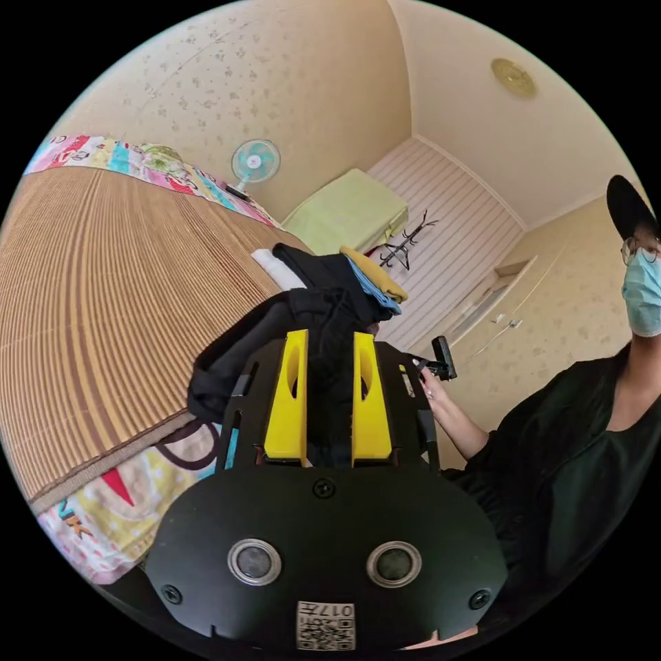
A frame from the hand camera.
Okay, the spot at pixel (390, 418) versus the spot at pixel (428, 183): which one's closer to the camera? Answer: spot at pixel (390, 418)
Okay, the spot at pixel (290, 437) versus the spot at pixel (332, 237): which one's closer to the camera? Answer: spot at pixel (290, 437)
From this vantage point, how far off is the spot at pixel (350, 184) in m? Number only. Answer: 1.70
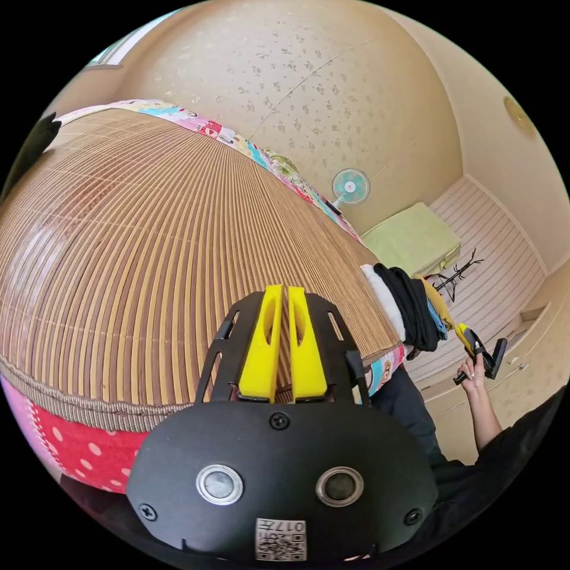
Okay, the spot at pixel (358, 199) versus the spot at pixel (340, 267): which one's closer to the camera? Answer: spot at pixel (340, 267)
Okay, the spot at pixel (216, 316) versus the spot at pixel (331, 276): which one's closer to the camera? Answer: spot at pixel (216, 316)
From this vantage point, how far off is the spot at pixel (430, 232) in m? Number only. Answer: 1.48
